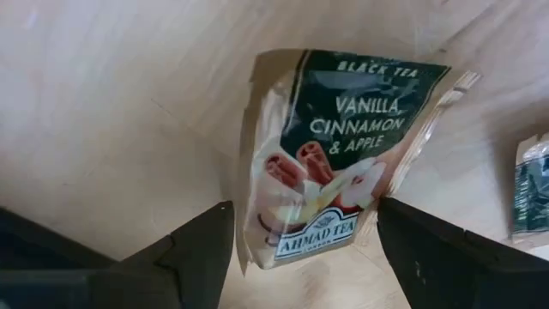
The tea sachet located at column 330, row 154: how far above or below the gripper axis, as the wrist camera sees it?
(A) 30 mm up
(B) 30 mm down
(A) 30 mm up
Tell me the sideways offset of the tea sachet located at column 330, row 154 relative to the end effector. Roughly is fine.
5 mm right
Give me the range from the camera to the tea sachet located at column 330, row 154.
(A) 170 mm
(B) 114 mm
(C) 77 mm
(C) 77 mm
